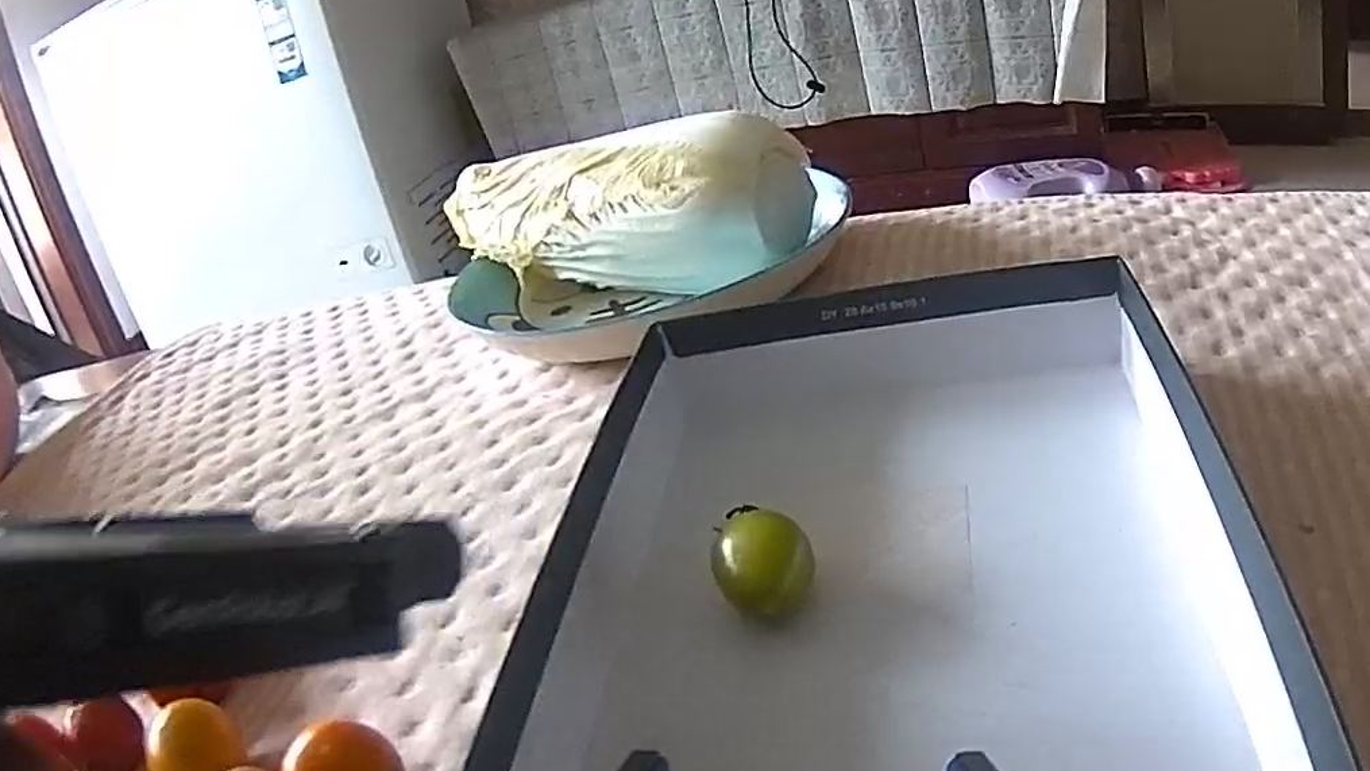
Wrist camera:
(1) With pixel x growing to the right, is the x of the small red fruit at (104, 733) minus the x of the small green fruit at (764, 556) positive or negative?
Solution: negative
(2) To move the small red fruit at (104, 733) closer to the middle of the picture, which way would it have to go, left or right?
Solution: right
